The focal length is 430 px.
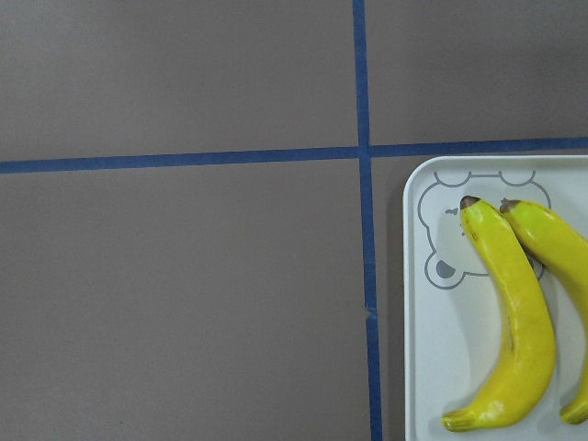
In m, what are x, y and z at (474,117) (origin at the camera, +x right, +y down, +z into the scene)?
(0.151, -0.089, 0.359)

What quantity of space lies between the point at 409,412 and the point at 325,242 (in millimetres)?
159

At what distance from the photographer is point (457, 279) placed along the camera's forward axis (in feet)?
1.19

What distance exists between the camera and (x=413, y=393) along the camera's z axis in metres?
0.36

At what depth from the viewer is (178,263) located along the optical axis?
357mm

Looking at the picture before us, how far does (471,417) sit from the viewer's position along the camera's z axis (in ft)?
1.14

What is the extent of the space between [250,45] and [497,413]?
14.21 inches

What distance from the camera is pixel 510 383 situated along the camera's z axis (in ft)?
1.12

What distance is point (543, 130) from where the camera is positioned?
360mm

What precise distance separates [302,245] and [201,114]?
0.453 ft

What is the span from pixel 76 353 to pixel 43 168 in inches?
6.16

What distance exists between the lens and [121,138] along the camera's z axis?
1.164 ft

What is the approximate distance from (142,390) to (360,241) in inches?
8.72

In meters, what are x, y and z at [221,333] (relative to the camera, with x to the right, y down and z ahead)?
(-0.061, 0.092, 0.359)

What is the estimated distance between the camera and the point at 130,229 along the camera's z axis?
0.36 m

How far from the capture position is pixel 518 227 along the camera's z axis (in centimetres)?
33.4

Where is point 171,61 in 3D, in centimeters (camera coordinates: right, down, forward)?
(-10.2, -13.4, 35.4)

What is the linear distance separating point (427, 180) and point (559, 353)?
19.0 cm
